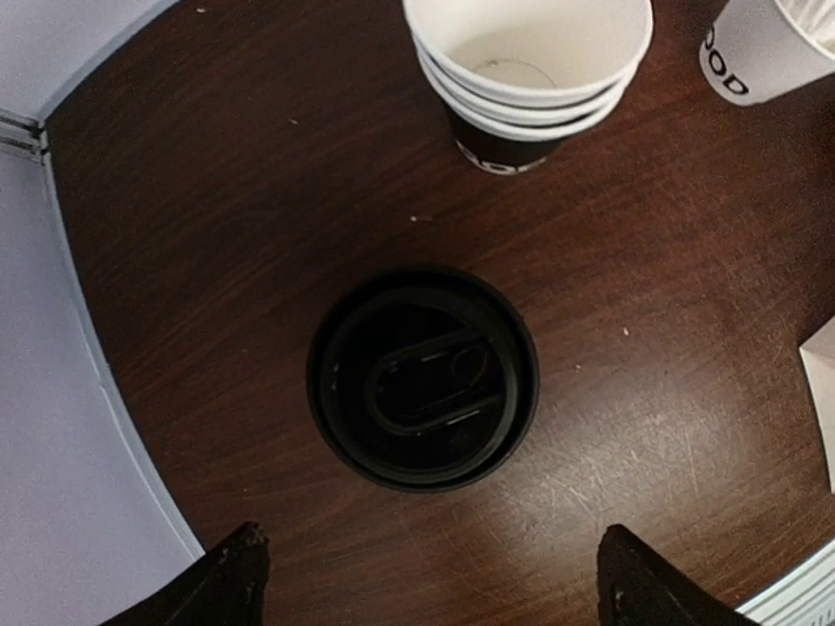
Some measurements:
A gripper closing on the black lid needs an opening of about 8.6 centimetres.
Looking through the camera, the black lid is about 15.2 centimetres away.
